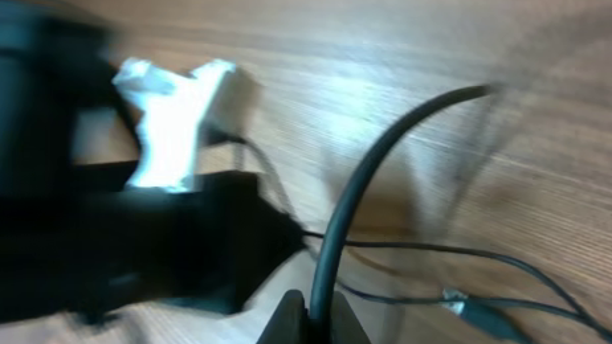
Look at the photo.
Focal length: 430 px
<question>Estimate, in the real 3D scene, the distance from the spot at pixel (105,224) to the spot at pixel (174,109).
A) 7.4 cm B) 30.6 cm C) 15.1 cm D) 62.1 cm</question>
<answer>A) 7.4 cm</answer>
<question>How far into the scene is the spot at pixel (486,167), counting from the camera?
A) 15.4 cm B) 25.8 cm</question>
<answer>B) 25.8 cm</answer>
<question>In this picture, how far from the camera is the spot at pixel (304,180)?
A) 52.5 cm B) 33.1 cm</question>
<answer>B) 33.1 cm</answer>
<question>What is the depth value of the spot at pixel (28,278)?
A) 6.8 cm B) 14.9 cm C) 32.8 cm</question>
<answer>B) 14.9 cm</answer>
